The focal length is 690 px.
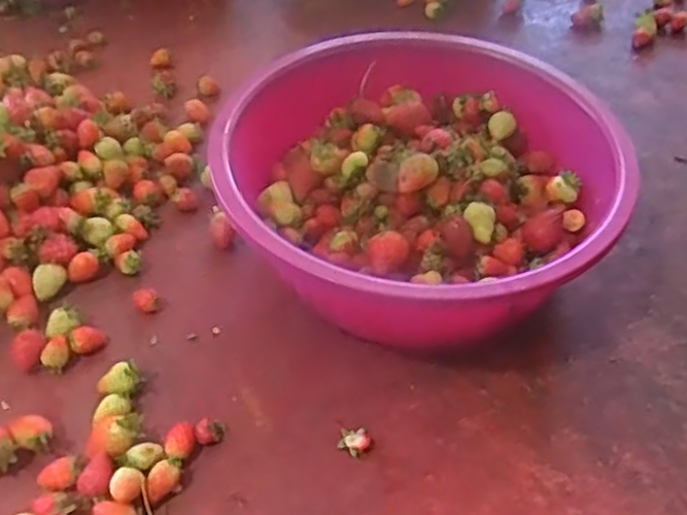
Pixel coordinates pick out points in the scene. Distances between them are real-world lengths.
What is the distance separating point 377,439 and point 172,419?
0.152 meters

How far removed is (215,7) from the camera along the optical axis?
3.041 feet

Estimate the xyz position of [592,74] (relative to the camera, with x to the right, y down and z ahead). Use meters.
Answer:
(0.303, -0.222, 0.822)

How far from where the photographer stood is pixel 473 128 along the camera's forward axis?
664mm

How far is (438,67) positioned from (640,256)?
0.870 feet

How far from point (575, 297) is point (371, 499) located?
0.253 m

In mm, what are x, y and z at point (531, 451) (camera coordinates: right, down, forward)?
(139, 143, 501)

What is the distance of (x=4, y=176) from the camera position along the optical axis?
0.606 metres

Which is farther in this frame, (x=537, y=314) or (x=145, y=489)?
(x=537, y=314)

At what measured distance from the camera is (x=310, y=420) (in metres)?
0.515

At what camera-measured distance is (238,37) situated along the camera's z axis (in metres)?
0.877

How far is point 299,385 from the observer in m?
0.538

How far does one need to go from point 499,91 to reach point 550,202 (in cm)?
12.6

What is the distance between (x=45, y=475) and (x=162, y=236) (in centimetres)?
24.0

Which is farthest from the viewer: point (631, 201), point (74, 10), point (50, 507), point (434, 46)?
point (74, 10)

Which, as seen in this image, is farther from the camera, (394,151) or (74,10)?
(74,10)

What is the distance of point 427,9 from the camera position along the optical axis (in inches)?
35.73

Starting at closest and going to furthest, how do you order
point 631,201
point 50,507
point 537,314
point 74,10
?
point 50,507, point 631,201, point 537,314, point 74,10

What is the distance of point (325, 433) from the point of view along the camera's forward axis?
1.666 feet

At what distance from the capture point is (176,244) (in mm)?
640

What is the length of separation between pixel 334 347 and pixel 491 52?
0.309m

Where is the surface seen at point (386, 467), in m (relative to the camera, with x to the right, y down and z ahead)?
(0.031, 0.149, 0.490)
